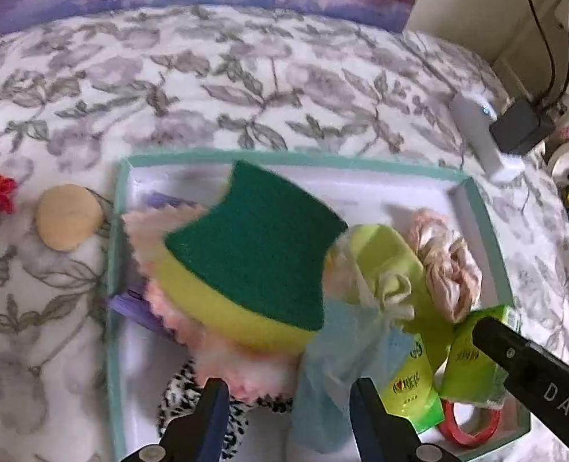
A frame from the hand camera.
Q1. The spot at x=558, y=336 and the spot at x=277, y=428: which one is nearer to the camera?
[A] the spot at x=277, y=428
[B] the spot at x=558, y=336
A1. [A] the spot at x=277, y=428

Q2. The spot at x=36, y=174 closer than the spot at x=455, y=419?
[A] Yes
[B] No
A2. [B] No

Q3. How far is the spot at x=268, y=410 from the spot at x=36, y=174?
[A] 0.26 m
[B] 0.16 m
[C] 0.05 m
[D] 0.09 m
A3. [A] 0.26 m

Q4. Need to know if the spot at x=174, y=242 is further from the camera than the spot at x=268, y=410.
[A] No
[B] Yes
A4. [A] No

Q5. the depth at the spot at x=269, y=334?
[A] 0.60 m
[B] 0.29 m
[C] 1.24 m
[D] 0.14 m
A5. [D] 0.14 m

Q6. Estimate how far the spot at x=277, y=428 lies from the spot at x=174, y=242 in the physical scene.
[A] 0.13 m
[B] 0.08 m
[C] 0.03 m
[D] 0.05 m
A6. [A] 0.13 m

